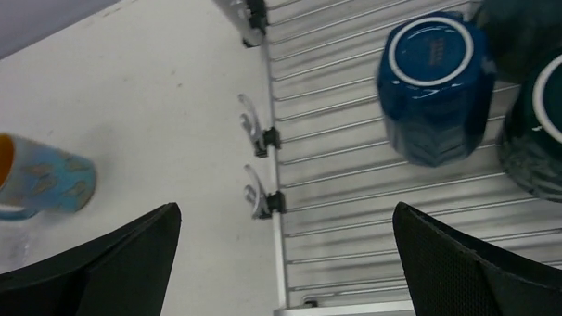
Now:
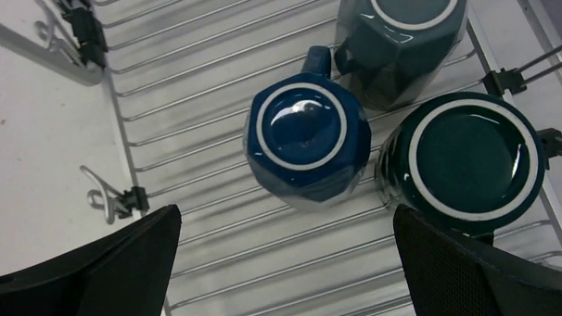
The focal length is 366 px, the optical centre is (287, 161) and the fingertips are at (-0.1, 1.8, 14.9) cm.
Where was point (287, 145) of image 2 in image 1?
[414, 66]
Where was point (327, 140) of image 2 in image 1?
[452, 63]
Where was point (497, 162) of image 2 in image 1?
out of view
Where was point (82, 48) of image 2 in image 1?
[252, 18]
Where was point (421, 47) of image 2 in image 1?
out of view
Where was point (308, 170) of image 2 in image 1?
[430, 85]
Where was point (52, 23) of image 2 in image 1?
out of view
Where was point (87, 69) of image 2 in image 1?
[253, 32]
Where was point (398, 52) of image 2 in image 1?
out of view
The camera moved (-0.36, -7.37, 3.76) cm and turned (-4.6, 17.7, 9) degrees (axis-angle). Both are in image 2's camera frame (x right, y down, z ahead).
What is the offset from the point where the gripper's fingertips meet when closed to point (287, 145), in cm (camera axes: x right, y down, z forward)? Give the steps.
In image 1: (414, 66)
Lens distortion: small
Corrected for the turn = (414, 66) rotated by (4.6, -17.7, -9) degrees = (280, 30)
Disparity in y = 30 - 145 = -115 px
Pixels from centre = 30 - 161 = -131 px
Depth = (focal length × move down - pixels from centre × move ahead) / disparity = (366 × (-7.37) - (-131) × 3.76) / (-115) = (-2697.42 - (-492.56)) / (-115) = -2204.86 / (-115) = 19.2 cm
Right of the camera = (x - centre x) × depth / focal length = (287 - 287) × 19.2 / 366 = 0.0 cm
Down from the camera = (y - centre y) × depth / focal length = (145 - 161) × 19.2 / 366 = -0.8 cm
Offset = (right, down, depth) - fingertips = (0.0, -0.8, 19.2) - (-0.1, 1.8, 14.9) = (0.1, -2.6, 4.3) cm
Between the fingers? no
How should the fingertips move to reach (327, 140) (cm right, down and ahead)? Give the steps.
In image 1: (452, 63)
Lens distortion: small
Corrected for the turn = (452, 63) rotated by (4.6, -17.7, -9) degrees = (314, 25)
Disparity in y = 25 - 140 = -115 px
Pixels from centre = 25 - 161 = -136 px
Depth = (focal length × move down - pixels from centre × move ahead) / disparity = (366 × (-7.37) - (-136) × 3.76) / (-115) = (-2697.42 - (-511.36)) / (-115) = -2186.06 / (-115) = 19.0 cm
Right of the camera = (x - centre x) × depth / focal length = (327 - 287) × 19.0 / 366 = 2.1 cm
Down from the camera = (y - centre y) × depth / focal length = (140 - 161) × 19.0 / 366 = -1.1 cm
Offset = (right, down, depth) - fingertips = (2.1, -1.1, 19.0) - (-0.1, 1.8, 14.9) = (2.2, -2.9, 4.1) cm
Between the fingers? no
